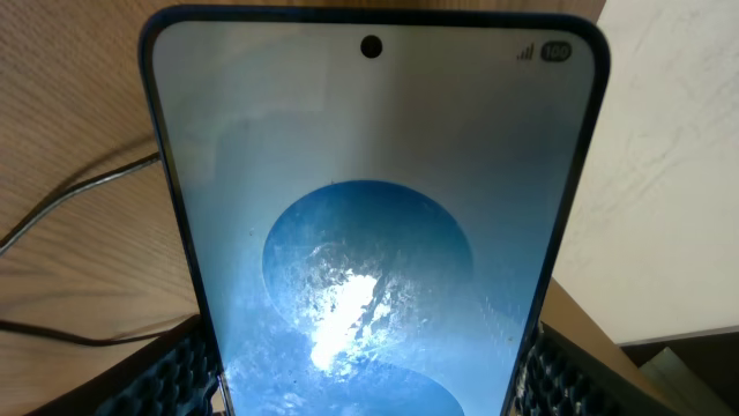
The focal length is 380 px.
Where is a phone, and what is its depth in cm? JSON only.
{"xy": [373, 132], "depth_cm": 6.7}
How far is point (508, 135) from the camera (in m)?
0.07
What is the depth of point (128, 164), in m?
0.21
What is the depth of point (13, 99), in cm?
16.4
